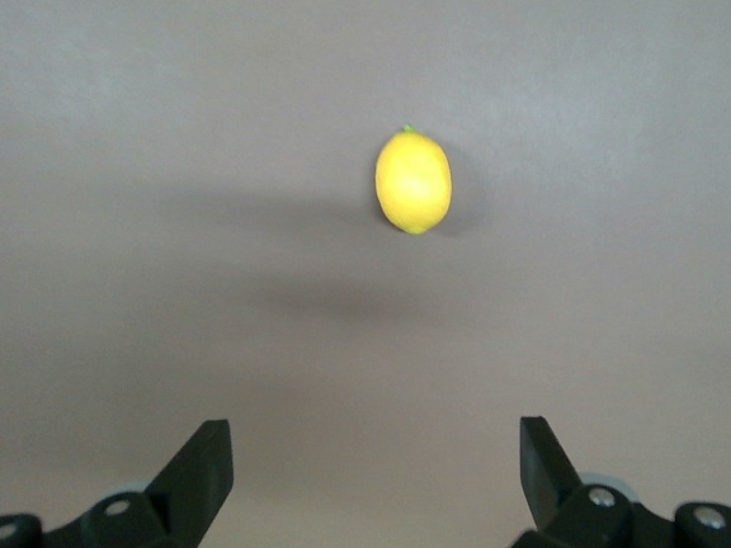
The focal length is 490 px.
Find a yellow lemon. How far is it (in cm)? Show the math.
Pixel: (413, 173)
Edges: (413, 131), (413, 234)
Size in the image = 234 - 131 = 103 px
Actual size: about 8.3 cm
Depth = focal length * actual size / size in the image = 490 * 8.3 / 103 = 39.5 cm
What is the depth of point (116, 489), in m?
0.514
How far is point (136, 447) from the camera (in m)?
0.503
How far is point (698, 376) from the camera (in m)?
0.445
